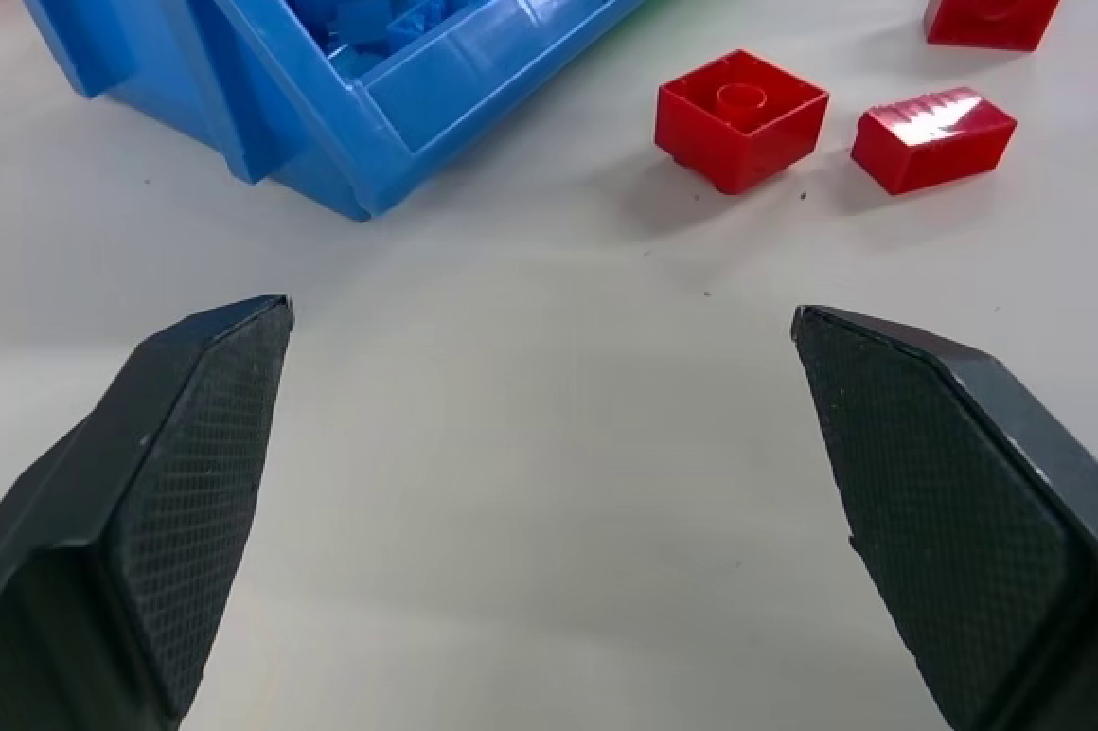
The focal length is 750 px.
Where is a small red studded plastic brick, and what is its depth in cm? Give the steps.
Location: (739, 120)
Endpoints: (663, 87), (803, 155)
Size in pixels = √((803 - 663)² + (155 - 87)²) = 156 px
Physical size ≈ 4.2 cm
Depth = focal length × physical size / size in pixels = 750 × 4.2 / 156 = 20.2 cm
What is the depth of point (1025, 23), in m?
0.236
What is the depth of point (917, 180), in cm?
19.8
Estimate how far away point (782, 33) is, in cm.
26.2
